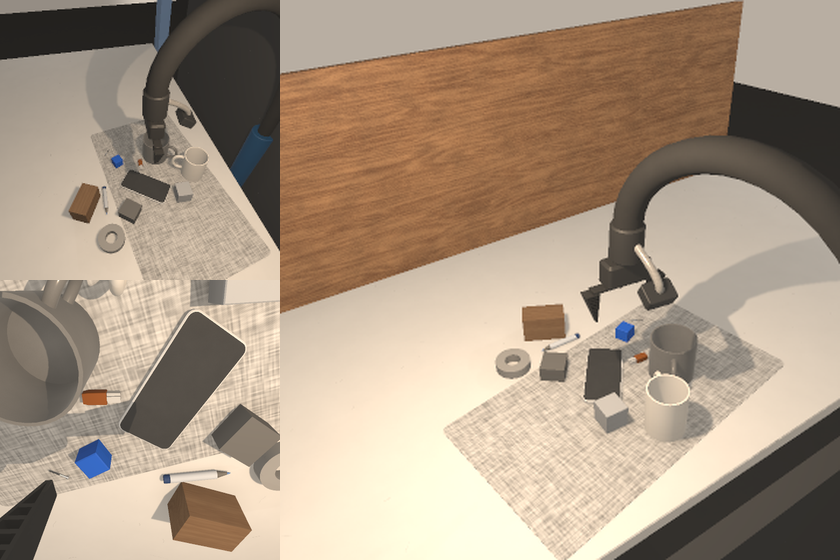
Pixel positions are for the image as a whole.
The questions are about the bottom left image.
Question: From fingertips to the block at x=93, y=459, what's the distance? Roughly is fine. Spell it out.
Answer: seventeen centimetres

